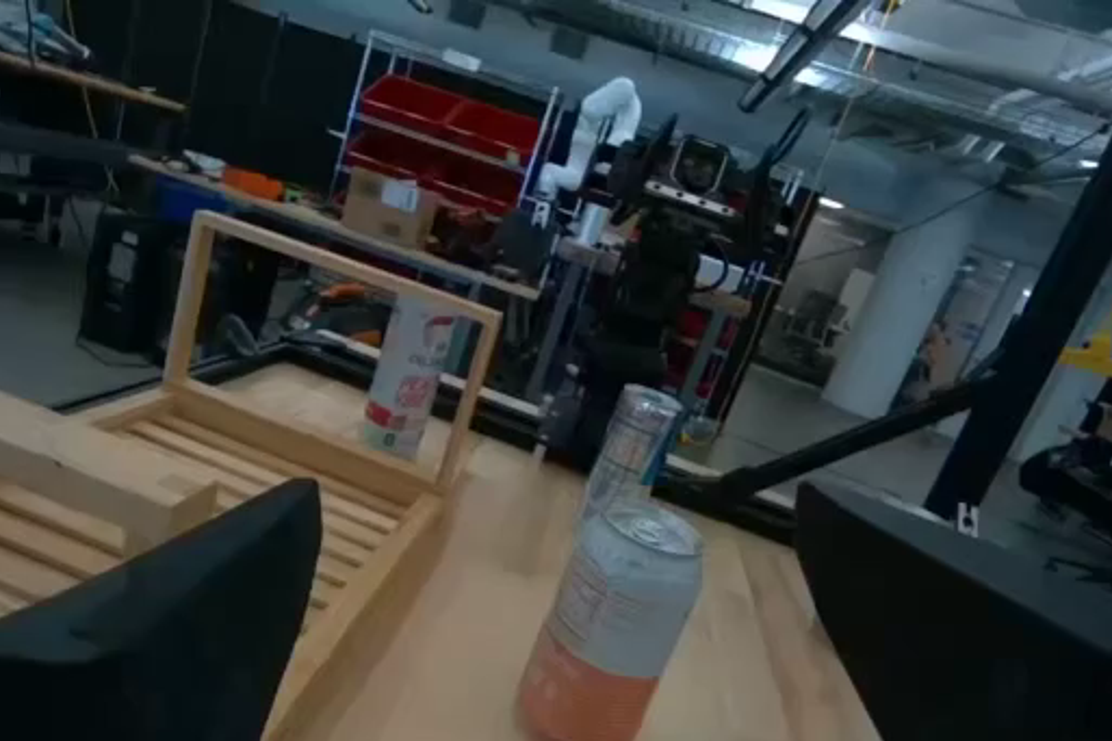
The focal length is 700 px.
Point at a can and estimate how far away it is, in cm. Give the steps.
Location: (629, 581)
Opposite edges: (552, 605), (671, 652)
Size in pixels = √((671 - 552)² + (652 - 605)²) = 128 px
Actual size ≈ 6.0 cm
Distance = focal length · actual size / size in pixels = 700 · 6.0 / 128 = 32.8 cm
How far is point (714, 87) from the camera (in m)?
4.649
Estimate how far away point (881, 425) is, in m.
0.704
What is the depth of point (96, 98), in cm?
366.7
